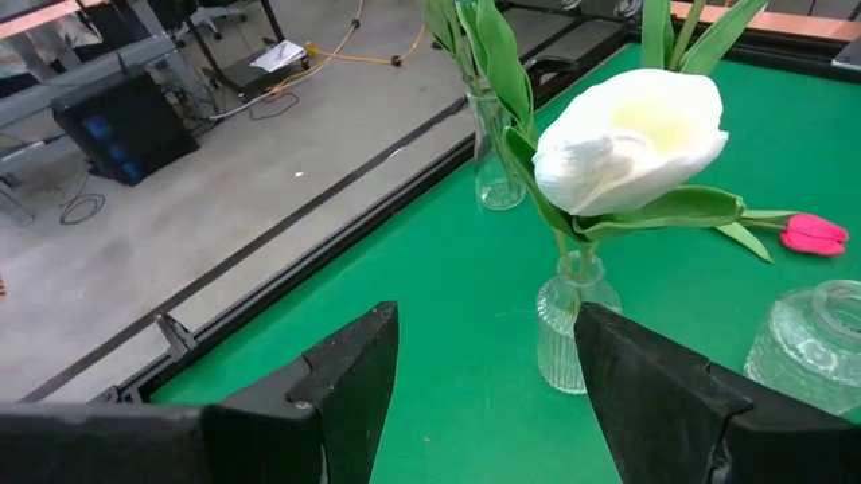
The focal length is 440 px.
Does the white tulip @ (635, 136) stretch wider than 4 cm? no
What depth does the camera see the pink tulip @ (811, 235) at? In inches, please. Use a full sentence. In camera coordinates, the pink tulip @ (811, 235) has a depth of 15.4 in.
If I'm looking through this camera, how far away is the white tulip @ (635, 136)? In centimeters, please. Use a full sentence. Relative to the camera, the white tulip @ (635, 136) sits at a depth of 8.1 cm.
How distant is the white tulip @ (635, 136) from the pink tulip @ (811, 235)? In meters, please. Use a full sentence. The pink tulip @ (811, 235) and the white tulip @ (635, 136) are 0.436 m apart.
